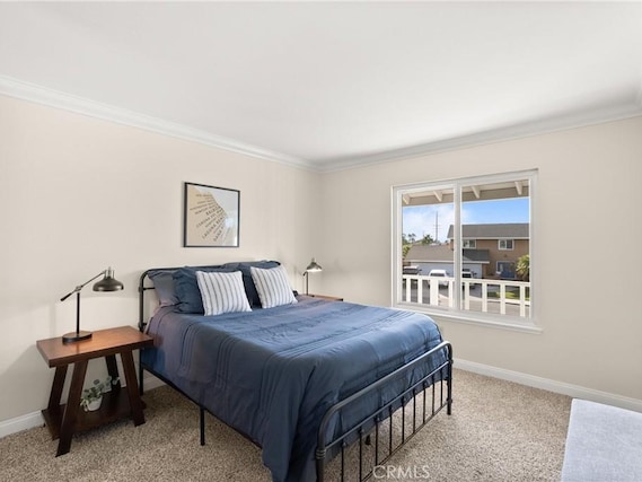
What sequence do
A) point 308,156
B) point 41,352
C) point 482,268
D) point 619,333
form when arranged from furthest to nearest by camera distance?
point 308,156 > point 482,268 > point 619,333 > point 41,352

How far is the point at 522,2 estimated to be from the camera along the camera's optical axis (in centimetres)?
166

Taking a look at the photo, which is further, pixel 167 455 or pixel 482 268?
pixel 482 268

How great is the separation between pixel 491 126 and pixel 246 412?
323 cm

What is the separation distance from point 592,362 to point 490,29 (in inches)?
111

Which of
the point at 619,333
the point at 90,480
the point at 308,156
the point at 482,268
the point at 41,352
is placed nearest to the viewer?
the point at 90,480

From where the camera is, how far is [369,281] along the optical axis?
14.7 ft

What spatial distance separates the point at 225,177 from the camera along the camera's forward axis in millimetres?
3763

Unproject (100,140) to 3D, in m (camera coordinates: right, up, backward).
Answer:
(-1.85, 0.84, -2.84)

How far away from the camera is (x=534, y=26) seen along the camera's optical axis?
183 centimetres

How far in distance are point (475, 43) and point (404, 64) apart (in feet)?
1.38

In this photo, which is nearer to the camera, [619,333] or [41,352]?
[41,352]

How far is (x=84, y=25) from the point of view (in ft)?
5.91

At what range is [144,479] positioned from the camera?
1915mm

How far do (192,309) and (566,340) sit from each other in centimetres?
330

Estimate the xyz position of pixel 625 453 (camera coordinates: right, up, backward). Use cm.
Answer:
(122, -85, -139)

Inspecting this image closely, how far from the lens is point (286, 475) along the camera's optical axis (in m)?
1.59

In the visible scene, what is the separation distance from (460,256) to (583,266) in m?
1.10

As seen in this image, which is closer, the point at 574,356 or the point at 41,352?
the point at 41,352

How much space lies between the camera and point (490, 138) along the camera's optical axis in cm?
348

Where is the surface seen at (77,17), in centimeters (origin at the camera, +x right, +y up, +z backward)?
(-126, 115, -174)

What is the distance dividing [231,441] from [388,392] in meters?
1.12

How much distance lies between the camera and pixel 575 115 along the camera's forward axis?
2.99m
